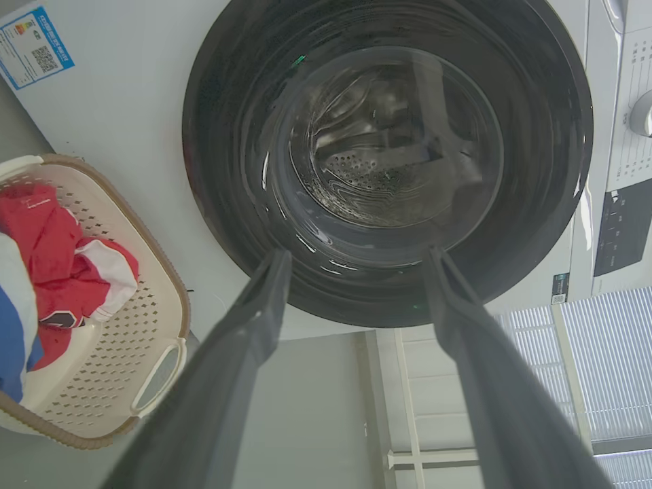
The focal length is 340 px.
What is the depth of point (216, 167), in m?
0.43
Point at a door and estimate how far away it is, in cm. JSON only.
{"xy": [224, 169], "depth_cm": 42.9}
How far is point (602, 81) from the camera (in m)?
0.38
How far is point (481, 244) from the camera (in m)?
0.47
